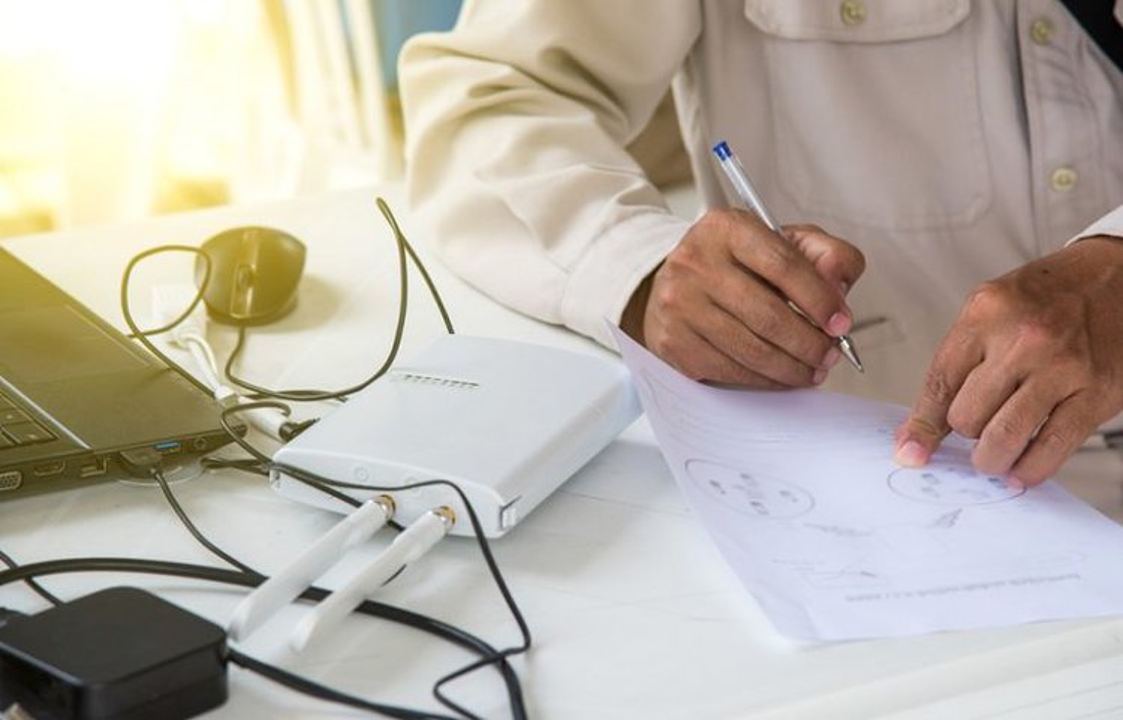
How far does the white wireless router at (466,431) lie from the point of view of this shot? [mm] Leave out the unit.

1119

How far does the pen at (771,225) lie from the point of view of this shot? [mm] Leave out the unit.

1250

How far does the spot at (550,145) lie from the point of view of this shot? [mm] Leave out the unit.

1416

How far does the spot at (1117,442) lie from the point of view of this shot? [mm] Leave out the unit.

1451

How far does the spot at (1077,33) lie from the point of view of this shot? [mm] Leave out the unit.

1446

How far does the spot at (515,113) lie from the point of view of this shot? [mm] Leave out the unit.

1450

